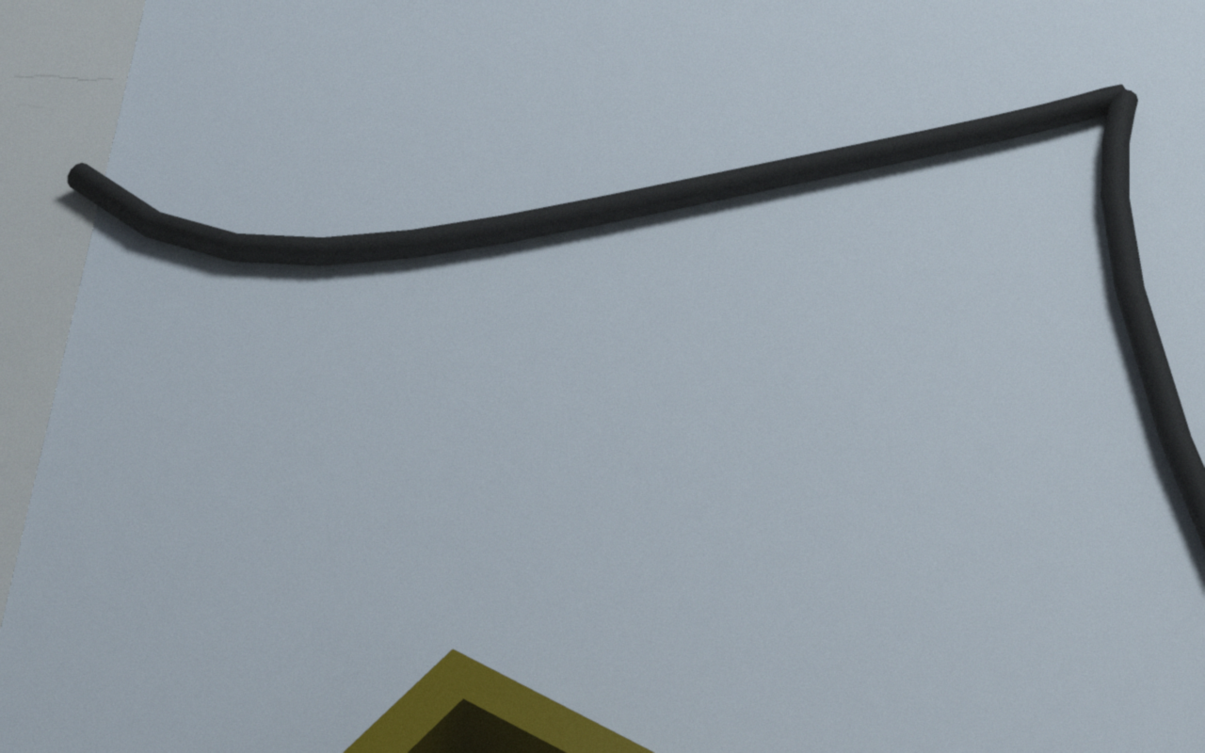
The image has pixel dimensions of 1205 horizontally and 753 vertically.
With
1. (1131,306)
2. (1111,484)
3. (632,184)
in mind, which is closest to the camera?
(1111,484)

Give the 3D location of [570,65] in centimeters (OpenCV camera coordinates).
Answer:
(-0.6, -5.9, 53.1)

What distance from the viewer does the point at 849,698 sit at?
0.401 m

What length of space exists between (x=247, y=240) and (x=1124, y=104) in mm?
164

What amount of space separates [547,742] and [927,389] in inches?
4.49

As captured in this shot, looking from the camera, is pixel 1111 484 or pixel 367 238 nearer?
pixel 1111 484

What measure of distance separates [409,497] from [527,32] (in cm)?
13.8

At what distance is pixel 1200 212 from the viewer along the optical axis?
500 millimetres

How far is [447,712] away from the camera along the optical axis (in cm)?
37.6

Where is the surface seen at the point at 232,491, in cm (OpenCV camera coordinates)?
(-5.7, 1.8, 43.2)

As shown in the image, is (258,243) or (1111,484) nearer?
(1111,484)

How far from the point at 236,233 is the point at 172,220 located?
0.038 ft

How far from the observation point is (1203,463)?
1.460 ft

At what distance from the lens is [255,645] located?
0.406 meters

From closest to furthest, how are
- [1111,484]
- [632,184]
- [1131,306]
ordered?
[1111,484] < [1131,306] < [632,184]

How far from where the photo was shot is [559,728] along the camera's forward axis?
0.375m

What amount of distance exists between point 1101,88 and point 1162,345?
3.02 inches

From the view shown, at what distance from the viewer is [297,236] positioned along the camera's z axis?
476mm

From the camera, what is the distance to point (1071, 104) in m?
0.517

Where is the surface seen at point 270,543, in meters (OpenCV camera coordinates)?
(-0.050, 0.025, 0.423)

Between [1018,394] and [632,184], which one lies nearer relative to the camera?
[1018,394]

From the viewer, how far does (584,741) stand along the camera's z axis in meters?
0.373
